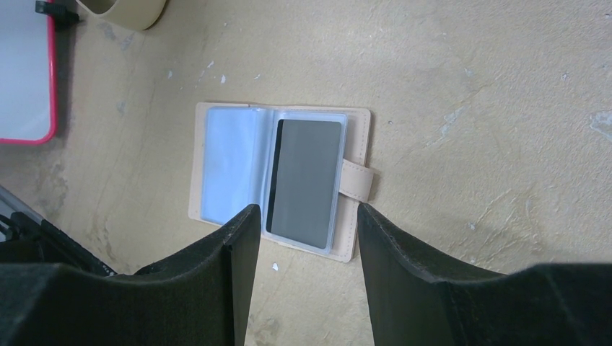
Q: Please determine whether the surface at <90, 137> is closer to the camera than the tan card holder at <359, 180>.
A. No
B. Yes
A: A.
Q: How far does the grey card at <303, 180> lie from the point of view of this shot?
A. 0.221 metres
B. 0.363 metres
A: A.
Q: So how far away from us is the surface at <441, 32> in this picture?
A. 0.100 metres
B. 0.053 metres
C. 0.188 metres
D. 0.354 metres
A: C.
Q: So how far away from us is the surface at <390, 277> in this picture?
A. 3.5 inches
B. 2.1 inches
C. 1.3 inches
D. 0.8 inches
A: A.
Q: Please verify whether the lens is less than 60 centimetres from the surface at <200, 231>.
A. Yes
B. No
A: A.
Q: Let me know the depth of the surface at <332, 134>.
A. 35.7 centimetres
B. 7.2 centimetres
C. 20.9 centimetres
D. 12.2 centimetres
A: C.
